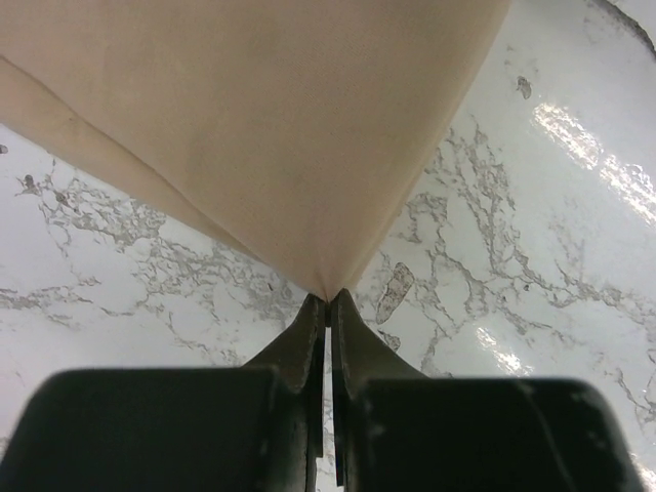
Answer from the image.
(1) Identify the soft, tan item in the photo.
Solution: It is a piece of folded fabric.
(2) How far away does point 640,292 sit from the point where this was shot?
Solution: 5.5 inches.
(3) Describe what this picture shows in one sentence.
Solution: A black gripper pinches the corner of a folded tan cloth above a white surface with gray marbling.
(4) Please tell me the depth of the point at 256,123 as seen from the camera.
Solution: 6.0 inches.
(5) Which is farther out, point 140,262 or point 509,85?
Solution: Point 140,262.
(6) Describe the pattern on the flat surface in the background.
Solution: It has irregular gray, marble-like veins and blotches on white.
